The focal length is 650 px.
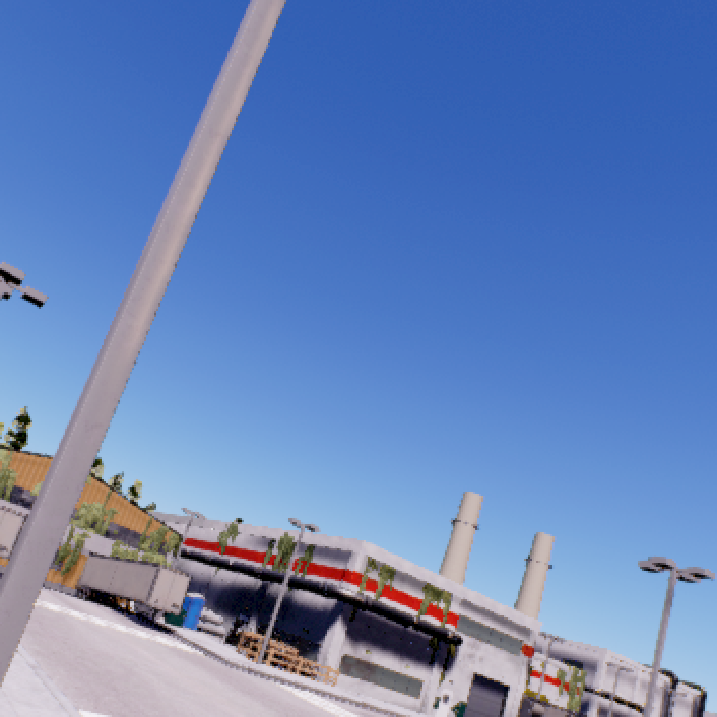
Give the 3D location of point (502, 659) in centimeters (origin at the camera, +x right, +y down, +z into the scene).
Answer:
(1269, 2729, 5758)

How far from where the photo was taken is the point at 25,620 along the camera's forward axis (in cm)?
300

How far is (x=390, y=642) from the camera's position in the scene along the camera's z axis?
49856 millimetres

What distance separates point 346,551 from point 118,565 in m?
17.9

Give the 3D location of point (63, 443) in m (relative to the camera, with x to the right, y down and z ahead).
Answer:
(-1.63, 0.48, 3.35)

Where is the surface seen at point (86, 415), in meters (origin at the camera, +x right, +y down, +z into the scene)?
(-1.51, 0.32, 3.39)

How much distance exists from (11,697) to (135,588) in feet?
110

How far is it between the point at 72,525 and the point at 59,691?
141 feet

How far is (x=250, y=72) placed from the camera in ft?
14.6

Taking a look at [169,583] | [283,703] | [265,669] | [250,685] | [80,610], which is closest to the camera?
[283,703]

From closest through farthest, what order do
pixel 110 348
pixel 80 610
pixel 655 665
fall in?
1. pixel 110 348
2. pixel 655 665
3. pixel 80 610

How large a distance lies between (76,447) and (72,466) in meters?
0.10

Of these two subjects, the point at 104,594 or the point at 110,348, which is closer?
the point at 110,348

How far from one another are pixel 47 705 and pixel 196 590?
57.1 metres

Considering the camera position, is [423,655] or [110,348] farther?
[423,655]

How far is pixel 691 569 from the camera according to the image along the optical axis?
24950mm

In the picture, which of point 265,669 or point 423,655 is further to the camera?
point 423,655

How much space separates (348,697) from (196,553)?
103ft

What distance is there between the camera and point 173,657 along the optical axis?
29536 mm

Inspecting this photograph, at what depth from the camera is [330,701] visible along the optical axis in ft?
117

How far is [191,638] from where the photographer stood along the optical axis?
40.8 metres

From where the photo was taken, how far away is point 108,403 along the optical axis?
3486mm

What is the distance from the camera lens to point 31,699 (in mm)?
11705
